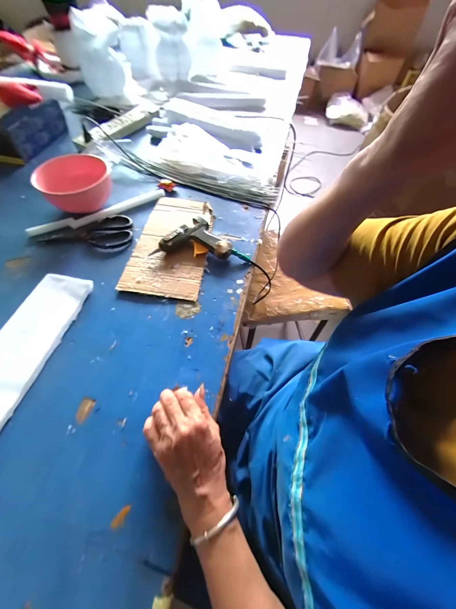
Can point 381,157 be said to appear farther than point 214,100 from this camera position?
No

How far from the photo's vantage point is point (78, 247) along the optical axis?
0.49 meters

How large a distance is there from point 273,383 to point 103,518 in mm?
270

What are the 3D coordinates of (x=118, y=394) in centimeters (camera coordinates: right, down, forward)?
(-15.6, 12.8, 34.9)

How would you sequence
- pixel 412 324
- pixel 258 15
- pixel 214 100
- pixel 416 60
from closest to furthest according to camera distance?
pixel 412 324
pixel 214 100
pixel 258 15
pixel 416 60

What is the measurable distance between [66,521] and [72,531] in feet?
0.04

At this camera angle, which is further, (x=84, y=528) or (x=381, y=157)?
(x=84, y=528)

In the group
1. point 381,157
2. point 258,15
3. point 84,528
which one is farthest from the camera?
point 258,15

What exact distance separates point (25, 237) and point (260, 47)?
4.354ft

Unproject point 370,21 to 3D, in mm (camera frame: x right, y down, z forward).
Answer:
(860, -1703, 1478)

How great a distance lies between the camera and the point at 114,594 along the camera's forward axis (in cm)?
24.6

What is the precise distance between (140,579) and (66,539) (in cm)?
9.2

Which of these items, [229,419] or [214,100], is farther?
[214,100]

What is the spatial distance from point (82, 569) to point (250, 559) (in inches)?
6.86

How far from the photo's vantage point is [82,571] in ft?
0.83

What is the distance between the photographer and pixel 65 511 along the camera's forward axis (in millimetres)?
278

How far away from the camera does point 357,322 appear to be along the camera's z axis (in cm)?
25.4

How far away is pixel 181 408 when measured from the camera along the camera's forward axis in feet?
0.97

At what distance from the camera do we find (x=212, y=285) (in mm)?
456

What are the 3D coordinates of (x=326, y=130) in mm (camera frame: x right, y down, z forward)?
(760, -1342, 1889)

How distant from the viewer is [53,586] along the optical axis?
248 millimetres

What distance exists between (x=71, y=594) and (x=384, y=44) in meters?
2.69

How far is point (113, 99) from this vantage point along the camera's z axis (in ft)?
2.93
